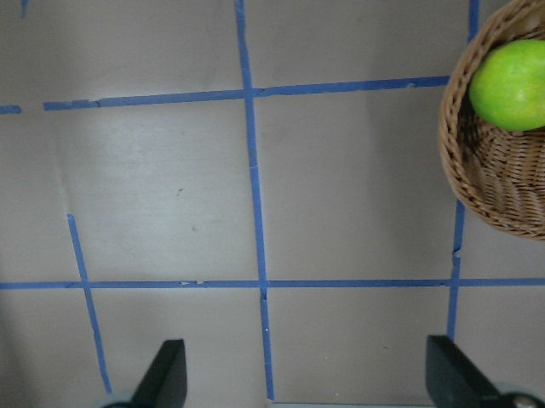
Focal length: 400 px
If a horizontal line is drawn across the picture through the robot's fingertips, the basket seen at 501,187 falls above it.
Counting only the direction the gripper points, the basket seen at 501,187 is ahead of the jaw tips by 26.8 centimetres.
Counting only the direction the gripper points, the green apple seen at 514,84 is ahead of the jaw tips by 19.6 centimetres.
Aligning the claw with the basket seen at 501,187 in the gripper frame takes 22.9 centimetres to the right and 4.6 centimetres up.
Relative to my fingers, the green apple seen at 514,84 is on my right.
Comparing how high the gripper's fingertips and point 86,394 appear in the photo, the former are higher.
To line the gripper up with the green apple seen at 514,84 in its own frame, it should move 19.4 centimetres to the right and 14.0 centimetres up.
